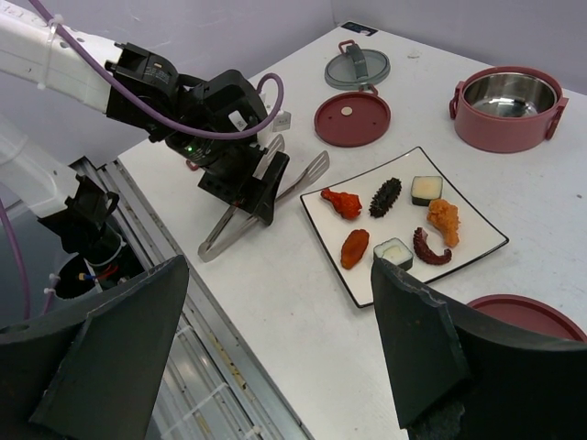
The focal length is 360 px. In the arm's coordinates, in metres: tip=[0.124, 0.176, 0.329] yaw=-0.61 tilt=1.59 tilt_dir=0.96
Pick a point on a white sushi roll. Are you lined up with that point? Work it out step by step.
White sushi roll: at (392, 249)
Where the gripper would land if lowered vertically: (347, 426)
Gap right in the image ≈ 0.080 m
Gap up in the image ≈ 0.198 m
Image right, in the arm's axes = (cos(yaw), sin(yaw)) = (cos(-0.61), sin(-0.61)) = (0.820, -0.573)
Image up, in the arm's axes = (-sin(yaw), cos(yaw)) = (0.573, 0.820)
Move = gap right * image right + gap up * image up = 0.080 * (0.820, -0.573) + 0.198 * (0.573, 0.820) = (0.179, 0.117) m
Target = tip + move = (0.124, 0.176) + (0.179, 0.117) = (0.303, 0.293) m
Length of the move = sqrt(0.179^2 + 0.117^2) = 0.214 m
Lined up (within 0.02 m)? 0.214 >= 0.02, so no
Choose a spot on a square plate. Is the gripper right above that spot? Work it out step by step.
Square plate: at (481, 238)
Where the gripper would land if lowered vertically: (347, 426)
Gap right in the image ≈ 0.198 m
Gap up in the image ≈ 0.208 m
Image right, in the arm's axes = (cos(yaw), sin(yaw)) = (cos(-0.61), sin(-0.61)) = (0.820, -0.573)
Image up, in the arm's axes = (-sin(yaw), cos(yaw)) = (0.573, 0.820)
Move = gap right * image right + gap up * image up = 0.198 * (0.820, -0.573) + 0.208 * (0.573, 0.820) = (0.282, 0.057) m
Target = tip + move = (0.124, 0.176) + (0.282, 0.057) = (0.406, 0.233) m
Length of the move = sqrt(0.282^2 + 0.057^2) = 0.288 m
Lined up (within 0.02 m)? 0.288 >= 0.02, so no
